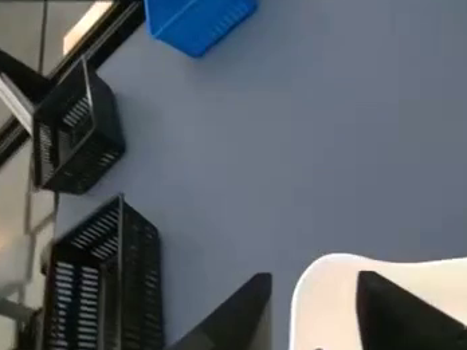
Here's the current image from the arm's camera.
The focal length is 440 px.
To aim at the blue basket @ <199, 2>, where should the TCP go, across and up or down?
0.083 m to the left and 0.101 m up

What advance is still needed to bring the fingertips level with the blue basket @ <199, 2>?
0.370 m

